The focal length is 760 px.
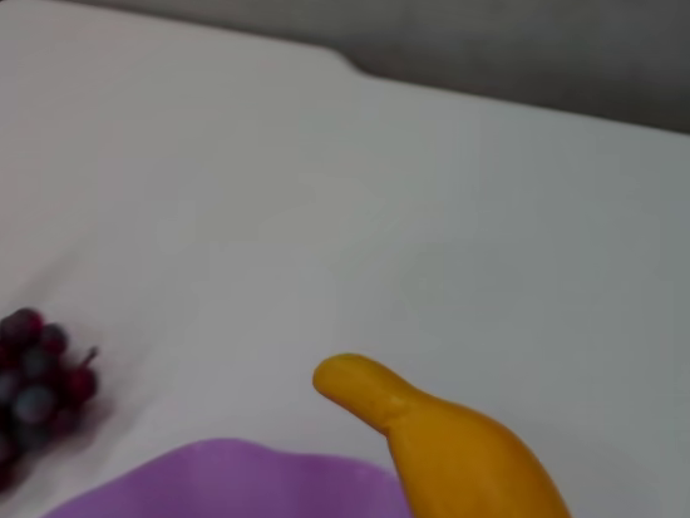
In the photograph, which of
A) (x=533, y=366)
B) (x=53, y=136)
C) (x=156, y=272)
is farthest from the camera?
(x=53, y=136)

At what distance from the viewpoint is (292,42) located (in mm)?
685

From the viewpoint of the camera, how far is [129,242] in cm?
51.8

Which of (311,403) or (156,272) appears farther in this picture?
(156,272)

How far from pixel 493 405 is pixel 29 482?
24.2 centimetres

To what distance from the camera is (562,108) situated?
22.92 inches

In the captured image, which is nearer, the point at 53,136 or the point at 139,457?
the point at 139,457

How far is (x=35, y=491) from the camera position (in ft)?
1.29

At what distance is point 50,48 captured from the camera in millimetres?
746

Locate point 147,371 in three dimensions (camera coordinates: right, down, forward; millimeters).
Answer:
(-113, 65, 435)

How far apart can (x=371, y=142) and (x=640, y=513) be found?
0.31 m

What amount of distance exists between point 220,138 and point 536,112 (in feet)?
0.78

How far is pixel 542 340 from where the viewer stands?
0.41 metres

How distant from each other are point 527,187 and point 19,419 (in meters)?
0.33

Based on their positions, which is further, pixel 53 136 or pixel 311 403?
pixel 53 136

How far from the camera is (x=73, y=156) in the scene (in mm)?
605

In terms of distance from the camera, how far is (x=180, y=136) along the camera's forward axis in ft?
1.97

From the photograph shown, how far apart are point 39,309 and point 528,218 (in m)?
0.32

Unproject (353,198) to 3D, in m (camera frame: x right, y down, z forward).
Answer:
(0.006, -0.041, 0.513)

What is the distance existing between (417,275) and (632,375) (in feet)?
0.43

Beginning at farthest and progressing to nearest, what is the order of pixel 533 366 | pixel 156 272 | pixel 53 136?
pixel 53 136 > pixel 156 272 > pixel 533 366

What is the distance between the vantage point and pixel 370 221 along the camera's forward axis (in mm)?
494

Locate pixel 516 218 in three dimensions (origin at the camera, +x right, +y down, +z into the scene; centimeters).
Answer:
(10.7, -2.5, 47.6)
